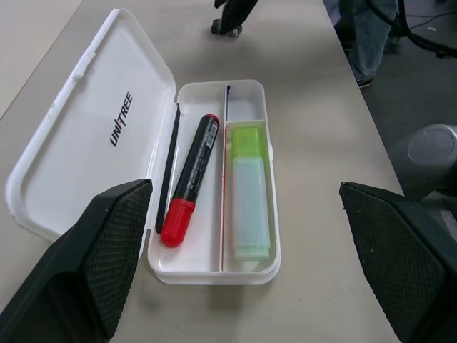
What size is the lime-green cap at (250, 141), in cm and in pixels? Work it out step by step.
Real size ~ 2.5 cm
Edges: (232, 142), (262, 141)
Size in the image = sqrt((262 - 232)**2 + (142 - 141)**2) = 30 px
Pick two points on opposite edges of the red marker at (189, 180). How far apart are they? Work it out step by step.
Real size ~ 1.6 cm
Edges: (180, 177), (200, 184)
Size in the image = sqrt((200 - 180)**2 + (184 - 177)**2) = 21 px
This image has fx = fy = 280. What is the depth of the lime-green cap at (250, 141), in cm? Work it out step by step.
Distance = focal length * real size / size in the image = 280 * 2.5 / 30 = 23.3 cm
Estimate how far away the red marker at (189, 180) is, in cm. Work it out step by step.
Distance = focal length * real size / size in the image = 280 * 1.6 / 21 = 21.3 cm
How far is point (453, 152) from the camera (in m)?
0.354
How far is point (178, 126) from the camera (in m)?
0.266
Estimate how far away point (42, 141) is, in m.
0.128
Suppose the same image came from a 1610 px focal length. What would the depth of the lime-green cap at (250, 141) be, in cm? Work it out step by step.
Distance = focal length * real size / size in the image = 1610 * 2.5 / 30 = 134.2 cm
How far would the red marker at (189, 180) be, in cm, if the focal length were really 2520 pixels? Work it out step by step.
Distance = focal length * real size / size in the image = 2520 * 1.6 / 21 = 192.0 cm
